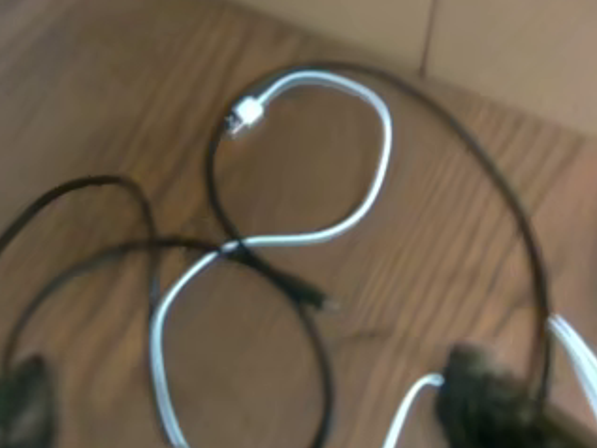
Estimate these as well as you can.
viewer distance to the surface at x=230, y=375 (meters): 0.343
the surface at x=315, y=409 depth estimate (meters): 0.334
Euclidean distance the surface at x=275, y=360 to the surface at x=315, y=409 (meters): 0.033
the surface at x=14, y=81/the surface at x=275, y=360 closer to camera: surface at x=275, y=360
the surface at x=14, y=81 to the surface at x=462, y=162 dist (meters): 0.320
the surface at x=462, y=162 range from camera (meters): 0.375
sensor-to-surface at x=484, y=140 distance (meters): 0.378
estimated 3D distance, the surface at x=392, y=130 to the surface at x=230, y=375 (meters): 0.177
